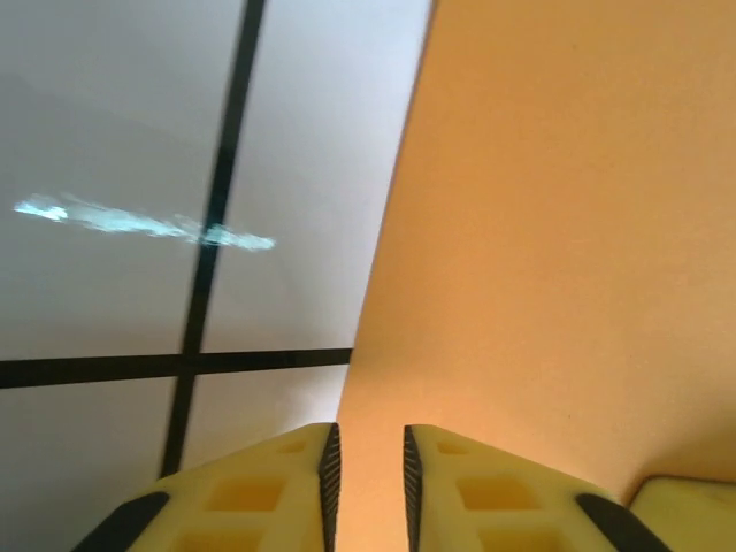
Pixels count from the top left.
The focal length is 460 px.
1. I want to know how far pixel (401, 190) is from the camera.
Roughly 10.4 centimetres
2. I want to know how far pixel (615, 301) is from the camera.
Roughly 10.5 centimetres
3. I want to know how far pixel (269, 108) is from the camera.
Roughly 8.0 centimetres
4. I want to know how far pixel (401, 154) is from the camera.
Roughly 10.4 centimetres
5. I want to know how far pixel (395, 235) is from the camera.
Roughly 10.5 centimetres
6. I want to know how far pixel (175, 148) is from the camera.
Roughly 7.0 centimetres
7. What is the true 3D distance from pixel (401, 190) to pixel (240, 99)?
Roughly 4.2 centimetres
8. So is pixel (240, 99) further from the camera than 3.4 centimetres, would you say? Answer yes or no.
Yes
